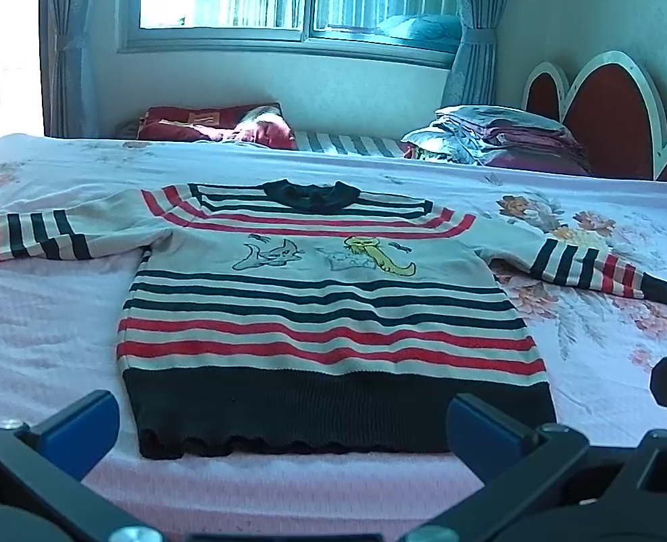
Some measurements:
In three-dimensional space, how far apart are the spot at (517, 264) and the spot at (68, 106)?
1: 1.243 meters 2: 3.430 meters 3: 2.065 meters
3
Please tell me the depth of the spot at (624, 345) as seen from the camera.
1: 0.246 meters 2: 0.529 meters
2
Camera-to-spot at (232, 276) range?
1: 0.258 meters 2: 0.561 meters
2
